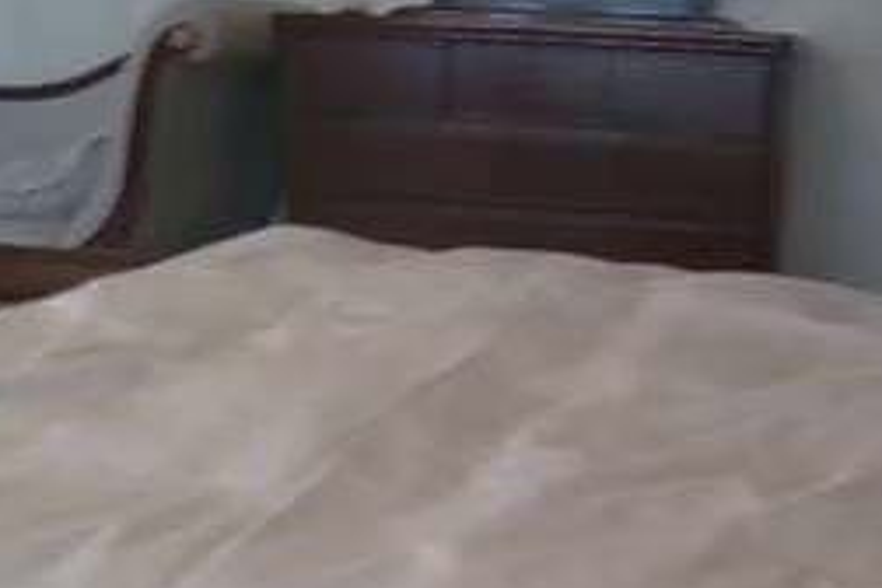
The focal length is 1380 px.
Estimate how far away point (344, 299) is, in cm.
131.4
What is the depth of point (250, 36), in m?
3.01
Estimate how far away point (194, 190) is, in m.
3.14
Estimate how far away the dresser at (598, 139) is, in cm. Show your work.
Physical size ≈ 114.4 cm
Edge pixels: (280, 125), (783, 148)
Size in the image = sqrt((783 - 280)^2 + (148 - 125)^2) = 504 px
Depth = focal length * physical size / size in the image = 1380 * 114.4 / 504 = 313.2 cm
